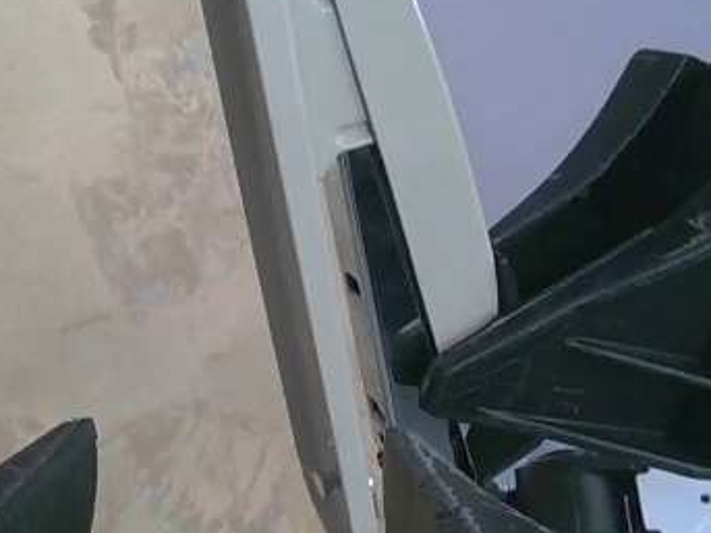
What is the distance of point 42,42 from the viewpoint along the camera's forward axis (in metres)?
0.44

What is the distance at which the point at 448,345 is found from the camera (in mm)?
193

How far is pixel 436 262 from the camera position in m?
0.19

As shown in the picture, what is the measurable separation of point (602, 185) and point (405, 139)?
76mm

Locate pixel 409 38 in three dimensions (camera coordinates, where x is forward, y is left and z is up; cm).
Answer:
(16.9, -1.1, 4.6)

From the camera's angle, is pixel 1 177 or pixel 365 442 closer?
pixel 365 442

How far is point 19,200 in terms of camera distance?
0.39 metres

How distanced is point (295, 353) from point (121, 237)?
0.28m

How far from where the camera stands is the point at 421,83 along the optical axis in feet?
0.57

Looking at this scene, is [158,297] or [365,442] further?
[158,297]

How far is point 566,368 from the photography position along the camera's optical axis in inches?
7.78

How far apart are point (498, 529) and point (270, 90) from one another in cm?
9.6

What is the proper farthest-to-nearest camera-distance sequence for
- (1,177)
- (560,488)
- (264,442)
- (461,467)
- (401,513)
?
(560,488)
(264,442)
(1,177)
(461,467)
(401,513)

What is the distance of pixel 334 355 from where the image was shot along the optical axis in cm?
17.9

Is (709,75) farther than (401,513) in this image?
Yes

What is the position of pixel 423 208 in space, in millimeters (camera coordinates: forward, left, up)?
(181, -15, 13)

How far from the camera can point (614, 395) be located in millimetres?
205

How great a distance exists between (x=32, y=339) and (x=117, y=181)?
118mm

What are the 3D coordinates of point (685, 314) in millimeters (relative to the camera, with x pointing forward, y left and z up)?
(202, -79, -12)

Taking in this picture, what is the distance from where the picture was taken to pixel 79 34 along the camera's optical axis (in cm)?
46.6

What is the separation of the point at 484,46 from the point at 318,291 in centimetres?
61.2

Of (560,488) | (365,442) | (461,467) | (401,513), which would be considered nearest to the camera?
(401,513)

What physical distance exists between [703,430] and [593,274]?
5.1 cm
